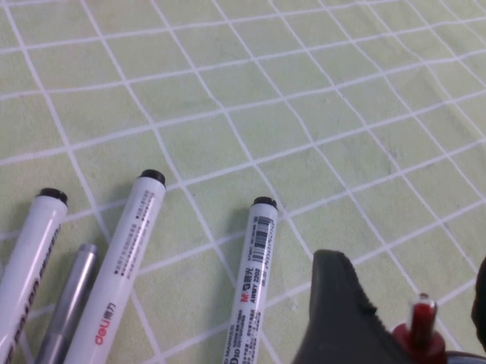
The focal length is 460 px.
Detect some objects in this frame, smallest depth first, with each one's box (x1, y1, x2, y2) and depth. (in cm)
1. white marker pen: [65, 170, 166, 364]; 18.3 cm
2. white marker pen: [0, 188, 68, 364]; 19.2 cm
3. silver metal pen: [35, 244, 97, 364]; 19.2 cm
4. white marker pen: [223, 197, 278, 364]; 20.7 cm

